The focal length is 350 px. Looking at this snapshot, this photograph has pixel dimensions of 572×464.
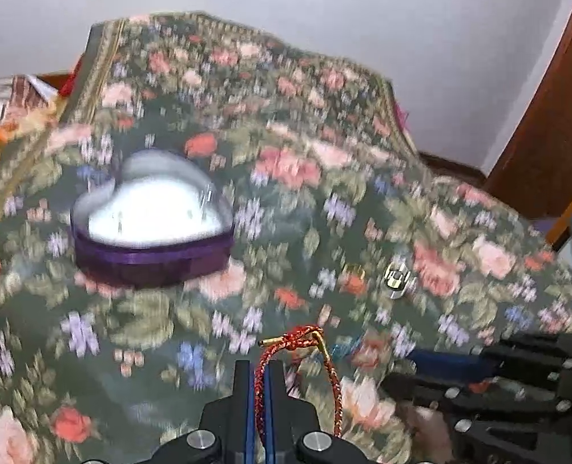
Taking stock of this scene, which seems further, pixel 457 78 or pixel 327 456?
pixel 457 78

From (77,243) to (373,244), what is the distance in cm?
22.0

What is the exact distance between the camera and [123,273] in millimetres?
183

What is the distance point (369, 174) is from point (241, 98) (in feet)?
1.083

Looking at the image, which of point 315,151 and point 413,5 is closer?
point 315,151

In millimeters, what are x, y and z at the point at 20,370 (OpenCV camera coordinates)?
(-141, 68, 136)

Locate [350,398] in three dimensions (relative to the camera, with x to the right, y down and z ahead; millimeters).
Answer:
(37, 92, 178)

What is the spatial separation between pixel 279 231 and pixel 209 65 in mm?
539

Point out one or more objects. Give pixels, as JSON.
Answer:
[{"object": "red-and-gold braided cord bracelet", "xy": [320, 367]}]

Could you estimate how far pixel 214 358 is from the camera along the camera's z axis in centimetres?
17.1

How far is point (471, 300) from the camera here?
26.9cm

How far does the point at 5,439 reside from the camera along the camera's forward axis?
11.3 centimetres

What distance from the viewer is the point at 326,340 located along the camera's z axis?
203 mm

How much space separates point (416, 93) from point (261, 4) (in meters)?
0.937

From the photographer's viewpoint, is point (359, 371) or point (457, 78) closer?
point (359, 371)

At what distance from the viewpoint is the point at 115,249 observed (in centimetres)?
17.4

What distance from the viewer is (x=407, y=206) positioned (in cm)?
32.6

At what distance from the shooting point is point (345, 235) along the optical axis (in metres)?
0.276
